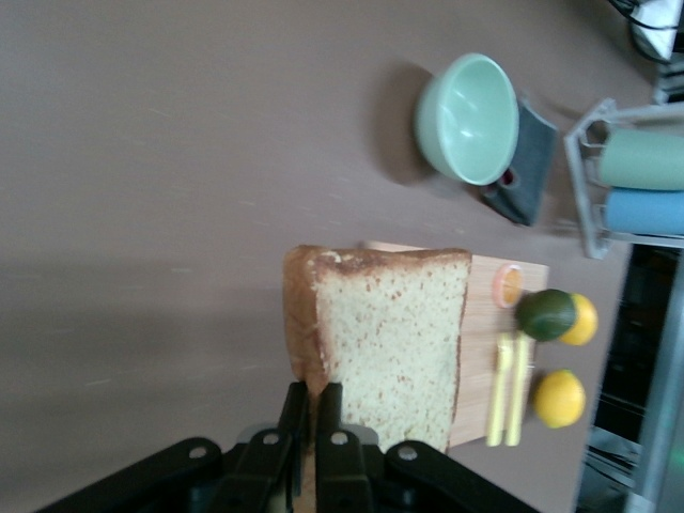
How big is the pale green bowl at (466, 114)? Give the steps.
Physical span ~ 12.2 cm
Edges: (450, 176), (489, 59)
Apparent span = sqrt((489 - 450)**2 + (176 - 59)**2) = 123 px
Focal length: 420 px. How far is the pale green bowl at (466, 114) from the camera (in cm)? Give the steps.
Distance = focal length * physical span / apparent span = 420 * 12.2 / 123 = 41.7 cm
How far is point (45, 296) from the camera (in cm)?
25.6
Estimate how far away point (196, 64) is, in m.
0.290
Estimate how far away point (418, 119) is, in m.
0.393
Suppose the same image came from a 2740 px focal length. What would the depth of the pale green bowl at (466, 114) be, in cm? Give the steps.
Distance = focal length * physical span / apparent span = 2740 * 12.2 / 123 = 271.8 cm
